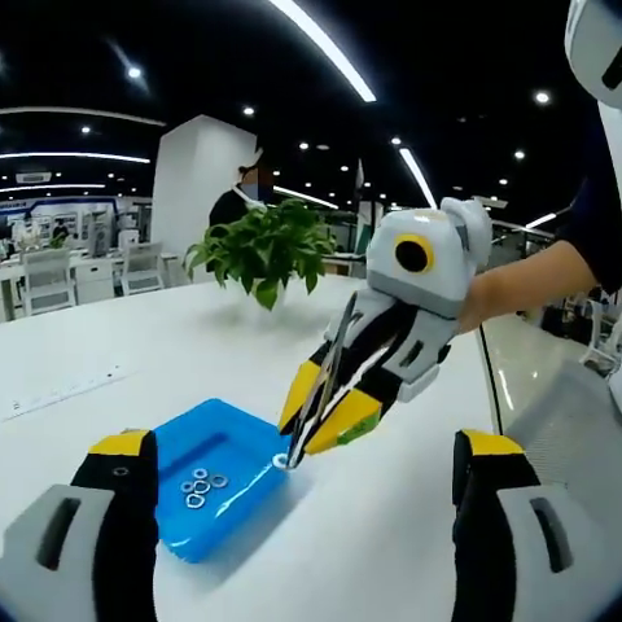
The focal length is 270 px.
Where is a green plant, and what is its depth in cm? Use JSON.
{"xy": [276, 245], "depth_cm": 63.3}
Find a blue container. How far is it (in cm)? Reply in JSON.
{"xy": [215, 437], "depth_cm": 29.8}
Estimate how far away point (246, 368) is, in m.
0.495
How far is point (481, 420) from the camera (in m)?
0.349
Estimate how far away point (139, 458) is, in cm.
7.1
